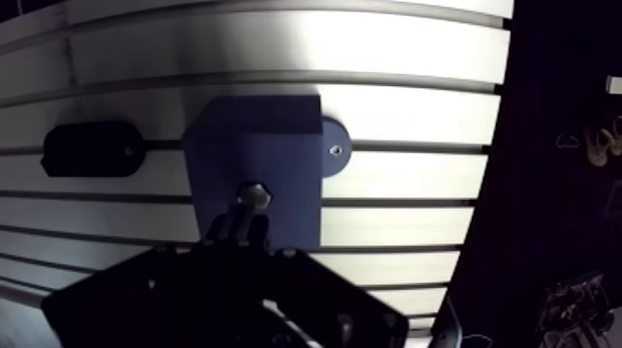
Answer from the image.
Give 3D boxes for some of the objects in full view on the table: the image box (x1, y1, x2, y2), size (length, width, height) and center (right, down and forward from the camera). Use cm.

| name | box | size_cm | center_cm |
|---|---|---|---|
| black plastic part | [41, 121, 146, 177] | [10.1, 4.2, 1.8] | [-17.7, -2.1, 24.6] |

